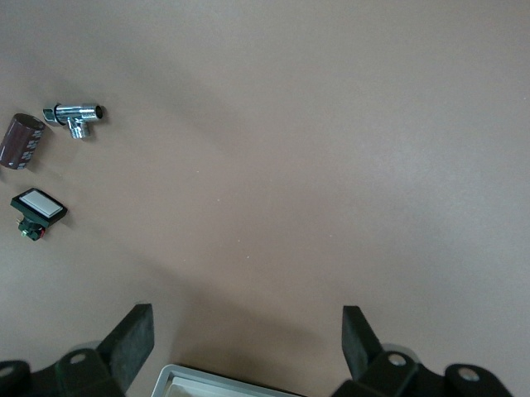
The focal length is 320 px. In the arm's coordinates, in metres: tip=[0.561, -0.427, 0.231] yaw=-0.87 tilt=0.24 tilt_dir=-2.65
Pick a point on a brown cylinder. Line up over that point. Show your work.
Brown cylinder: at (25, 131)
Going straight down, the gripper lands at: (268, 192)
Offset right in the picture: about -0.271 m
Offset up in the picture: about 0.079 m
Picture right, in the arm's axes = (cos(yaw), sin(yaw)) = (cos(-0.87), sin(-0.87)) = (0.645, -0.764)
Picture up, in the arm's axes = (-sin(yaw), cos(yaw)) = (0.764, 0.645)
Move = offset right * picture right + offset up * picture up = -0.271 * (0.645, -0.764) + 0.079 * (0.764, 0.645) = (-0.114, 0.258) m
Goal = tip + move = (0.561, -0.427) + (-0.114, 0.258) = (0.447, -0.169) m
Distance to move = sqrt((-0.114)^2 + 0.258^2) = 0.282 m
Already lined up (within 0.02 m)? 0.282 >= 0.02, so no
